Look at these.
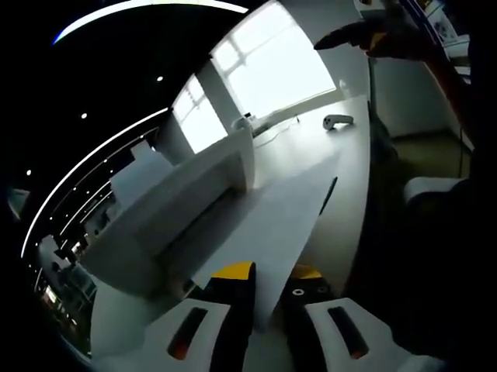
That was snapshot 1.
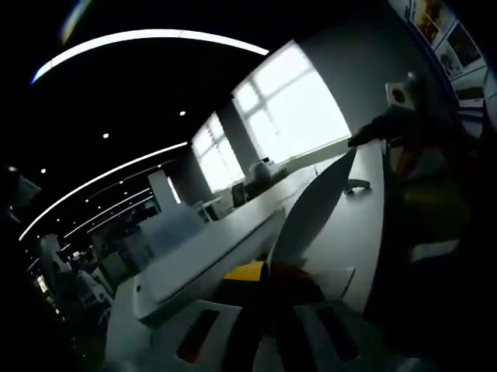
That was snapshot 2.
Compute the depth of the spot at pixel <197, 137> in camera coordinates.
about 4.162 metres

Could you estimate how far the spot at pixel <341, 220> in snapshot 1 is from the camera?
about 0.182 metres

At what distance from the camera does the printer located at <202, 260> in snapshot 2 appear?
about 0.275 metres

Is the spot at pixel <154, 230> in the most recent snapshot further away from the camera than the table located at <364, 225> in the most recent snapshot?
yes

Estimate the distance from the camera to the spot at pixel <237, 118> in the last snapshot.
about 3.018 metres

